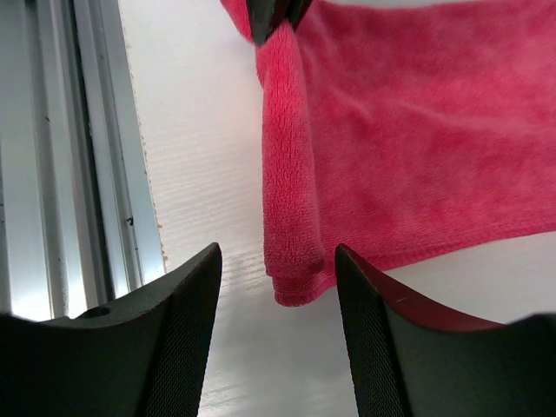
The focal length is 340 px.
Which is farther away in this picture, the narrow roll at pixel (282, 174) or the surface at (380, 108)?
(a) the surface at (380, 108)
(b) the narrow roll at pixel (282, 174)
a

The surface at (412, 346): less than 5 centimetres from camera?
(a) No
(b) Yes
a

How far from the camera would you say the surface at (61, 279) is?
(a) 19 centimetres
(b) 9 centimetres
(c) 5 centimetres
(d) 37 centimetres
a

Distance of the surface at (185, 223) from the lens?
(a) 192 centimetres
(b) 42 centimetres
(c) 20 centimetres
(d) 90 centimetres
c

